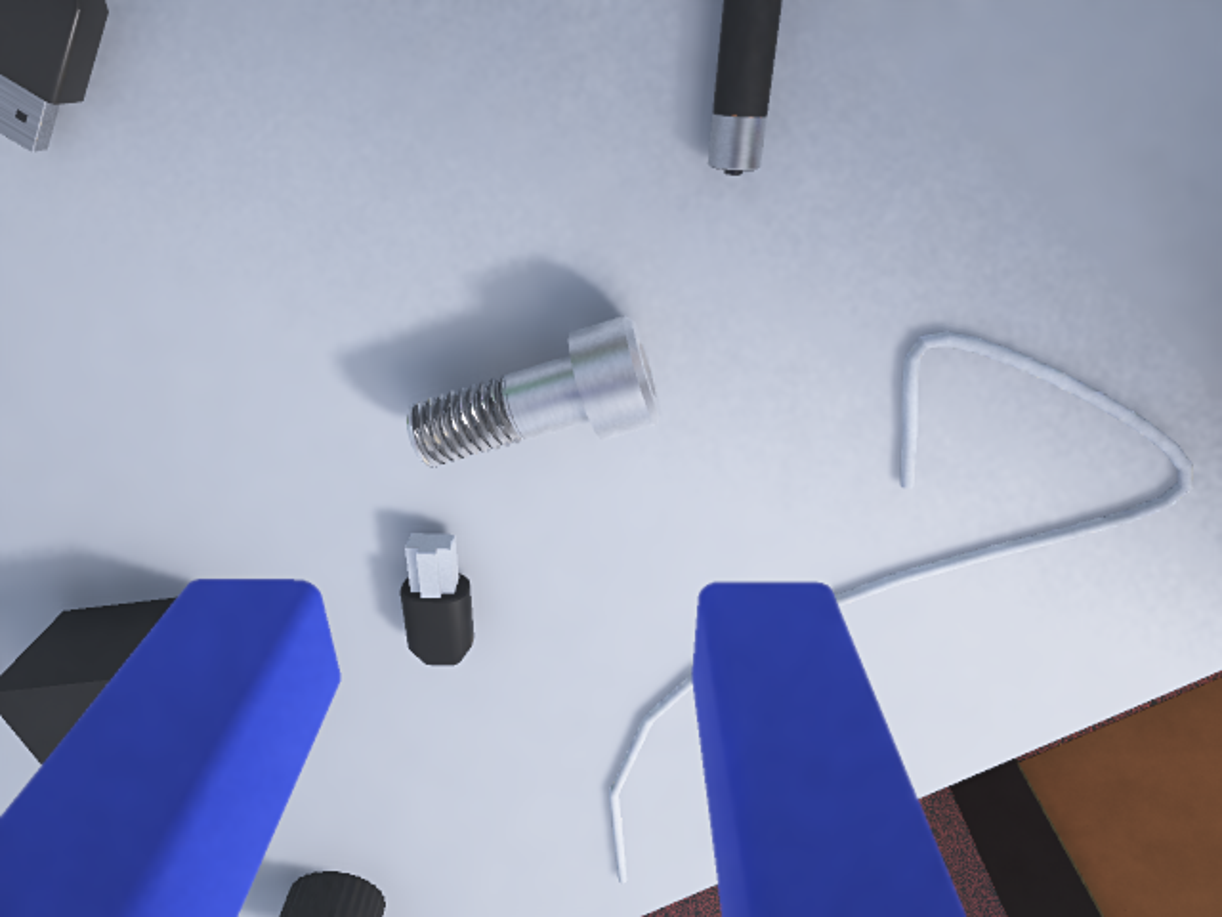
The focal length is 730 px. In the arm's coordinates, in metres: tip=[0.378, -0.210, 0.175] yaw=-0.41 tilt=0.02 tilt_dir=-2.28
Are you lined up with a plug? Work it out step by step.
Plug: at (436, 600)
Spot straight below the gripper: (570, 311)
Error right in the image ~ -0.037 m
Error up in the image ~ -0.076 m
Image right, in the arm's axes = (cos(yaw), sin(yaw)) = (cos(-0.41), sin(-0.41)) = (0.917, -0.399)
Image up, in the arm's axes = (-sin(yaw), cos(yaw)) = (0.399, 0.917)
Move = error right * image right + error up * image up = -0.037 * (0.917, -0.399) + (-0.076) * (0.399, 0.917) = (-0.064, -0.055) m
New position = tip + move = (0.378, -0.210) + (-0.064, -0.055) = (0.314, -0.265) m
Distance to move = sqrt((-0.064)**2 + (-0.055)**2) = 0.084 m
Lined up (within 0.02 m)? 0.084 >= 0.02, so no
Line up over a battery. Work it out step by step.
Battery: at (743, 85)
Spot straight below the gripper: (570, 311)
Error right in the image ~ 0.033 m
Error up in the image ~ 0.046 m
Image right, in the arm's axes = (cos(yaw), sin(yaw)) = (cos(-0.41), sin(-0.41)) = (0.917, -0.399)
Image up, in the arm's axes = (-sin(yaw), cos(yaw)) = (0.399, 0.917)
Move = error right * image right + error up * image up = 0.033 * (0.917, -0.399) + 0.046 * (0.399, 0.917) = (0.049, 0.029) m
New position = tip + move = (0.378, -0.210) + (0.049, 0.029) = (0.427, -0.181) m
Distance to move = sqrt(0.049**2 + 0.029**2) = 0.057 m
Lined up to begin with (within 0.02 m)? 0.057 >= 0.02, so no
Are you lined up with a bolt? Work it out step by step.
Bolt: at (545, 398)
Spot straight below the gripper: (570, 311)
Error right in the image ~ -0.005 m
Error up in the image ~ -0.013 m
Image right, in the arm's axes = (cos(yaw), sin(yaw)) = (cos(-0.41), sin(-0.41)) = (0.917, -0.399)
Image up, in the arm's axes = (-sin(yaw), cos(yaw)) = (0.399, 0.917)
Move = error right * image right + error up * image up = -0.005 * (0.917, -0.399) + (-0.013) * (0.399, 0.917) = (-0.010, -0.010) m
New position = tip + move = (0.378, -0.210) + (-0.010, -0.010) = (0.368, -0.220) m
Distance to move = sqrt((-0.010)**2 + (-0.010)**2) = 0.014 m
Lined up (within 0.02 m)? 0.014 < 0.02, so yes
